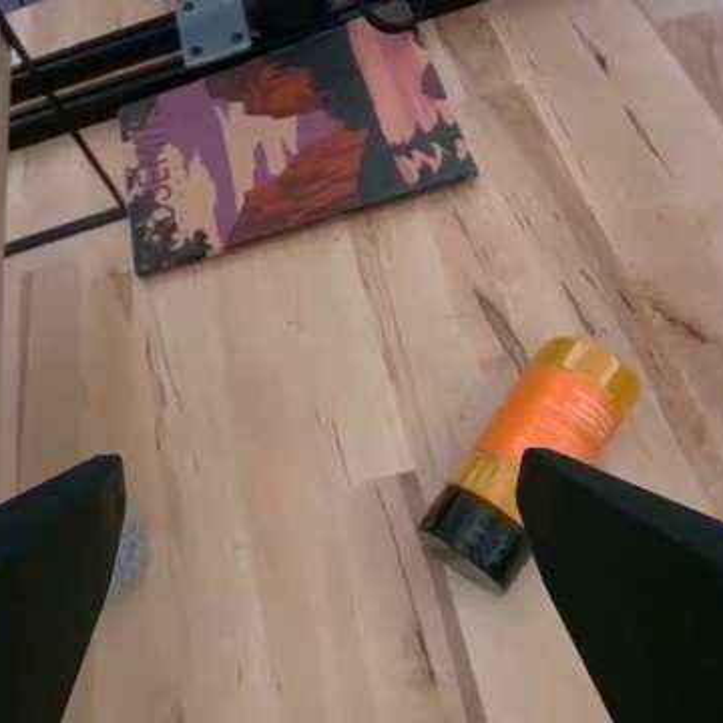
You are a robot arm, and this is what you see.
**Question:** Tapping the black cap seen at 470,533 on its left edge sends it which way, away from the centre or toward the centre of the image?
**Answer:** away from the centre

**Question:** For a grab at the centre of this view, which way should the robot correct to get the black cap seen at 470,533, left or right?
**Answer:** right

